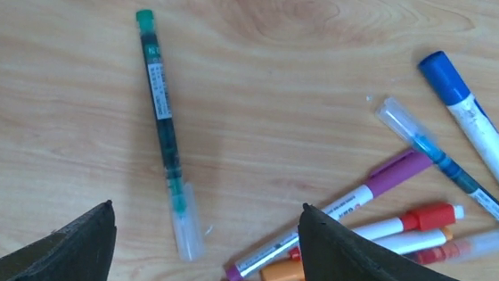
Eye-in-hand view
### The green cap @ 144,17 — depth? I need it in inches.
8.2 inches

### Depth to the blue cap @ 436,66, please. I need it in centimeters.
22.5 centimeters

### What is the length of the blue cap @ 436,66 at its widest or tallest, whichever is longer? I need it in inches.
1.3 inches

